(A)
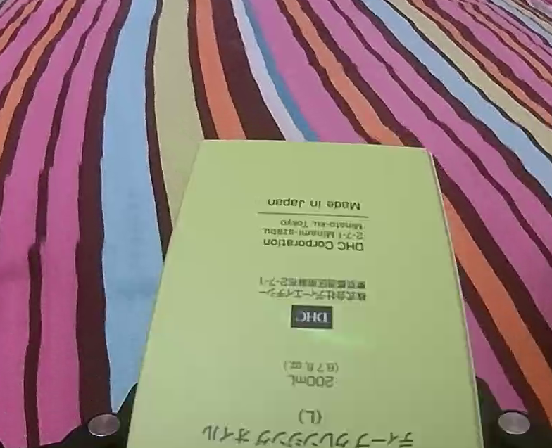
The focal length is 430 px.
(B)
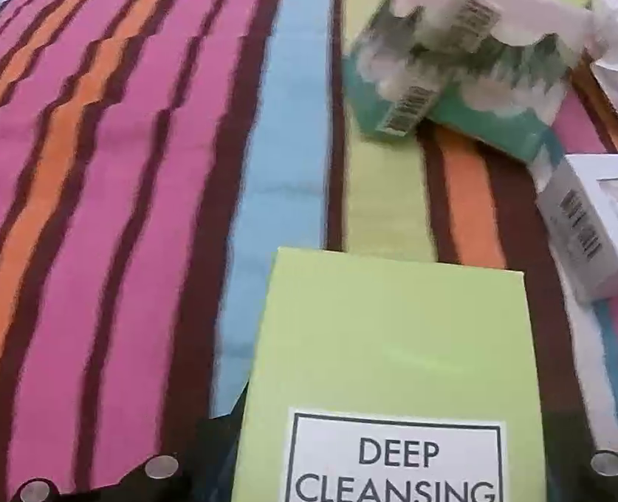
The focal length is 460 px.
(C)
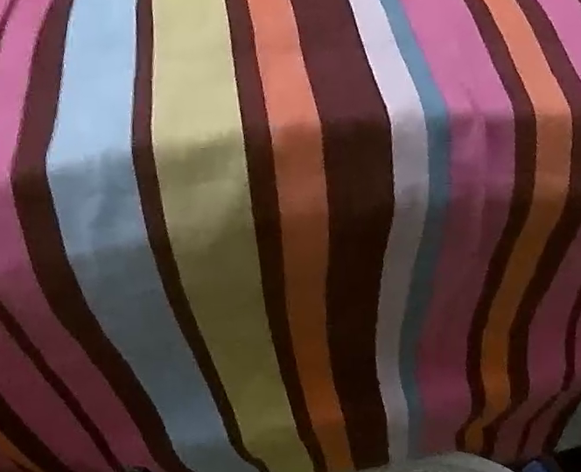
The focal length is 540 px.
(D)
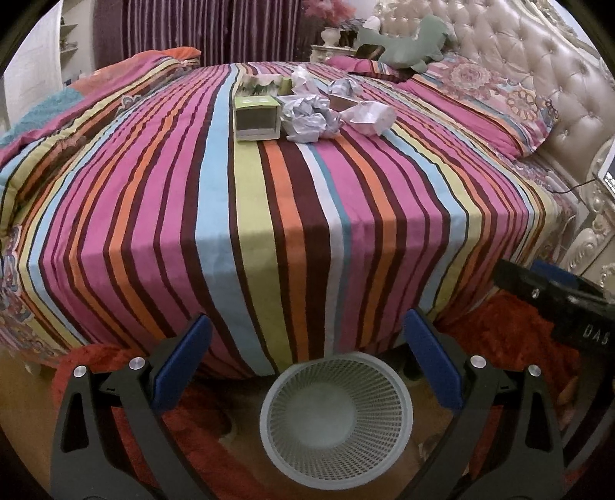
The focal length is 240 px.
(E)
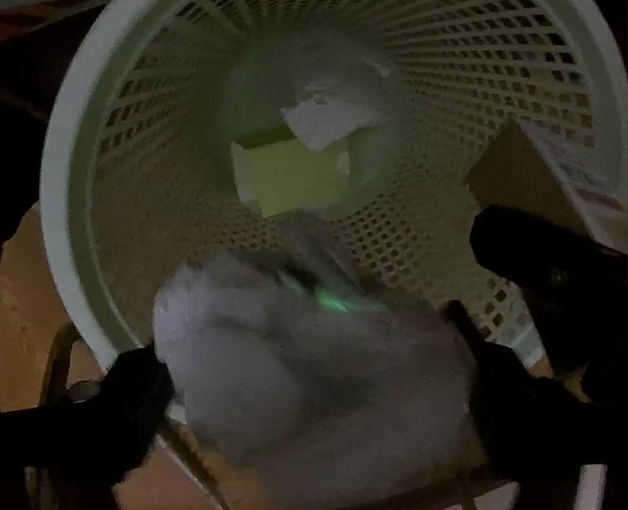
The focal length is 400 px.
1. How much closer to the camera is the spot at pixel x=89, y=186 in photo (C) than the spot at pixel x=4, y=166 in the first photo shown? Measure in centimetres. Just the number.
7.5
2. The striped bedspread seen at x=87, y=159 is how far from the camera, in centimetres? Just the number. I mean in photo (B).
17.0
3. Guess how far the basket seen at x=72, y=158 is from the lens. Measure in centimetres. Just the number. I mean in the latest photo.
10.0
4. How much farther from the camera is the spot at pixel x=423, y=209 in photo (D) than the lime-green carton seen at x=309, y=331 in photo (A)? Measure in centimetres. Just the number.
15.0
